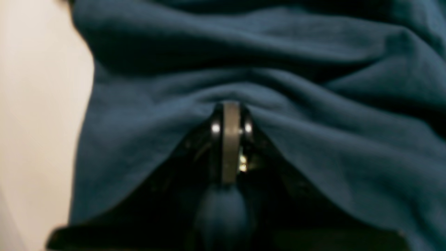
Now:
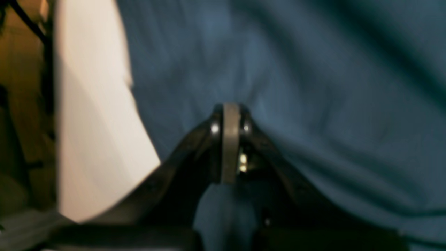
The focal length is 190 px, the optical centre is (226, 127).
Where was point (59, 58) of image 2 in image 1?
out of view
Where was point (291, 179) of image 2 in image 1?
on the gripper
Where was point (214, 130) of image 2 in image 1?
on the gripper
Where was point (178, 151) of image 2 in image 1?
on the gripper
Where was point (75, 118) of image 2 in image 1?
out of view
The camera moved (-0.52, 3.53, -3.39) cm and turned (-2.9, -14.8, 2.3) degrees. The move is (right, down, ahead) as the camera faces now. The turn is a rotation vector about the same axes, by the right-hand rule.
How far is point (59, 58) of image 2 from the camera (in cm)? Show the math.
Same point in image 1: out of view, so can't triangulate
Depth by eye ≈ 23.3 cm
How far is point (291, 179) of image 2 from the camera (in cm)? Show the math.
Same point in image 1: it moves with the camera, so can't triangulate
Depth by eye ≈ 6.7 cm
